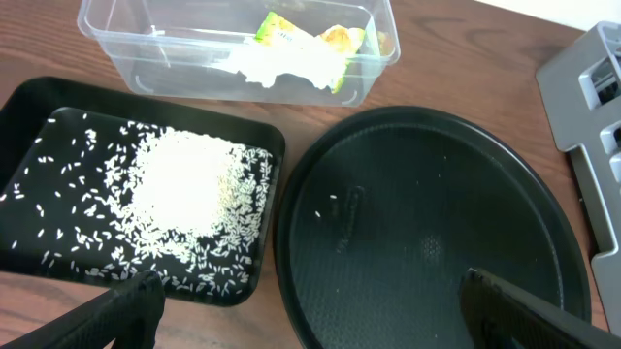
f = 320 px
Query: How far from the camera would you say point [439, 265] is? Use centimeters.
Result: approx. 35.4 centimeters
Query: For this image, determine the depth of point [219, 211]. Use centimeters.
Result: approx. 33.5 centimeters
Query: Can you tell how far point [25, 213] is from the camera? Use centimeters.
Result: approx. 30.3 centimeters
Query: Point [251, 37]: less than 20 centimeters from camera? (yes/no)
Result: no
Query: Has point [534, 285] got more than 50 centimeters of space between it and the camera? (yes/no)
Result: no
